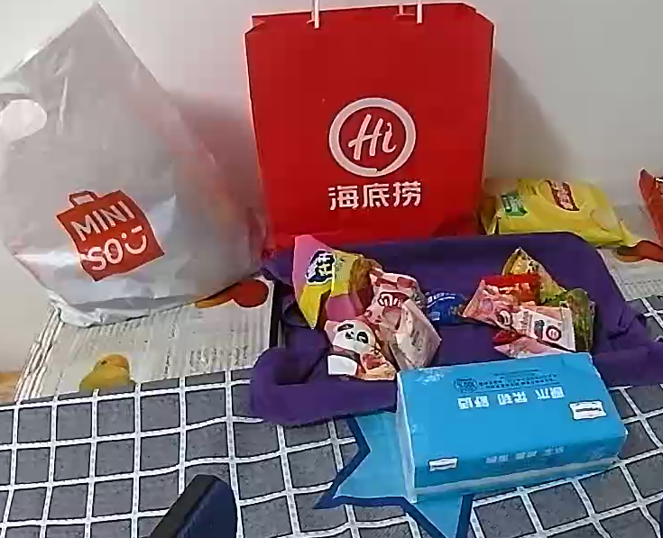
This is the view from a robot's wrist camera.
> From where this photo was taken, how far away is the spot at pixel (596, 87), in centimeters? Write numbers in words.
Sixty-two centimetres.
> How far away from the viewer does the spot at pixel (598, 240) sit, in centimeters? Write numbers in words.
Sixty centimetres.
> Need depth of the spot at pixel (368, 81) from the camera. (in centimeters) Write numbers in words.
Fifty centimetres.
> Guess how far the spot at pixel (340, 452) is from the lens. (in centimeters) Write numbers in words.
Forty-one centimetres.
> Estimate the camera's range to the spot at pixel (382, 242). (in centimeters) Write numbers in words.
Fifty-nine centimetres.
